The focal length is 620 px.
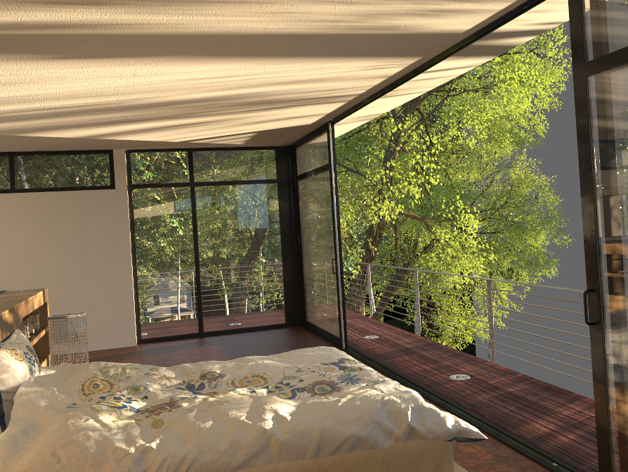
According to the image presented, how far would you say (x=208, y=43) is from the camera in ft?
9.17

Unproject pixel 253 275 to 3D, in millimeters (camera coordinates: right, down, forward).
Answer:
(-817, 529, 8460)

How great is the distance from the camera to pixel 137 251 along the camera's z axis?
807cm

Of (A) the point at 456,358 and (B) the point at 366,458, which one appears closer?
(B) the point at 366,458

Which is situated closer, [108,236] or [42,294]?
[42,294]

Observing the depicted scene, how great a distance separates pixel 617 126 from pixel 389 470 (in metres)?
1.75

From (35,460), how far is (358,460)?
3.89 feet

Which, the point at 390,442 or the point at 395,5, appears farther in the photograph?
the point at 395,5

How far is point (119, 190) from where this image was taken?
7.91 metres

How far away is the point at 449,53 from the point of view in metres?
4.16

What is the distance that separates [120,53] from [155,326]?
590 cm

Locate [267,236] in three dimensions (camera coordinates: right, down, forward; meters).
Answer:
(-0.62, 0.00, 8.51)

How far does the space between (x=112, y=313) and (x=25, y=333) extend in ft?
10.3

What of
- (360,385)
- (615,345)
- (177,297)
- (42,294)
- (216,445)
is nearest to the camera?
(216,445)

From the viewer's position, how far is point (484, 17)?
11.0 ft

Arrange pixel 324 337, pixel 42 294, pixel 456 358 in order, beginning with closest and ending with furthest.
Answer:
pixel 42 294 → pixel 456 358 → pixel 324 337

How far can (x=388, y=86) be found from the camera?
16.6ft

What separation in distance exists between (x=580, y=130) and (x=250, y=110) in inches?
109

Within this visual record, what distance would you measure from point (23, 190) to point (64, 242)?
30.8 inches

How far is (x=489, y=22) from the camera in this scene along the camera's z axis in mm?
3487

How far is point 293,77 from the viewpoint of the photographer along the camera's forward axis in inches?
155

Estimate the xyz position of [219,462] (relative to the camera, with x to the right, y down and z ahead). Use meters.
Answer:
(-0.35, 0.85, 2.38)

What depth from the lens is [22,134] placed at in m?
4.02
